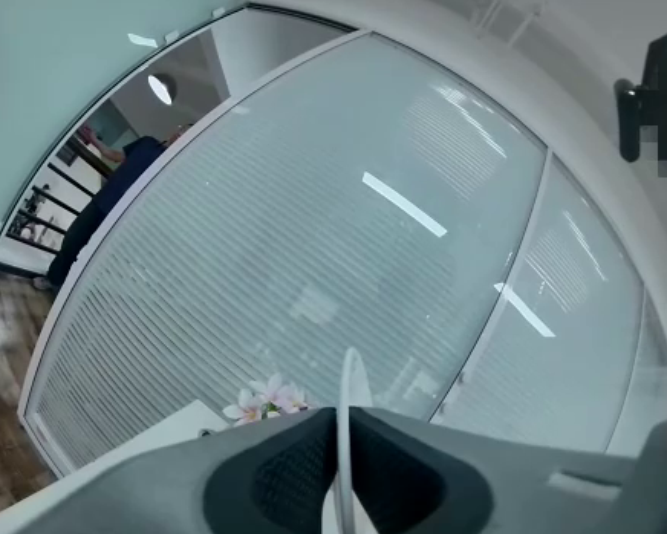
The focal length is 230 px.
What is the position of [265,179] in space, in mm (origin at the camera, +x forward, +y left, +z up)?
(658, 198, 259)

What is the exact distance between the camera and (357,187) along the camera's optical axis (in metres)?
0.674

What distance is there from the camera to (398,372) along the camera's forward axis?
0.537 m

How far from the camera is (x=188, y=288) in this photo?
0.554 m

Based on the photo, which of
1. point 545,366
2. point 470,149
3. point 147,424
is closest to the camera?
point 147,424

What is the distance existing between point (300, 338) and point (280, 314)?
0.258ft

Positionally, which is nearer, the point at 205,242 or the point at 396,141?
the point at 205,242

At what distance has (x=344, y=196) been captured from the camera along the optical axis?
0.662m

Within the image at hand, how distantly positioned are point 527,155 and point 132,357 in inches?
64.81

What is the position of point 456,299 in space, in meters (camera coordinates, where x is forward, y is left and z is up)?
(0.606, -0.353, -0.086)

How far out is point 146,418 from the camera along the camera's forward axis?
43.6cm

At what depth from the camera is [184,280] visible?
558 millimetres

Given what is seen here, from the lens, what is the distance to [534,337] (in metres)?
0.588

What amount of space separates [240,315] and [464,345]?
0.611 meters

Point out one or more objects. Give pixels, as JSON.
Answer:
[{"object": "plate", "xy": [349, 392]}]

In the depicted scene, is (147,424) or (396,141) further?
(396,141)

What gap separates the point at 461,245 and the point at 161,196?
0.930 metres

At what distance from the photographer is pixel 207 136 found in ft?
2.255
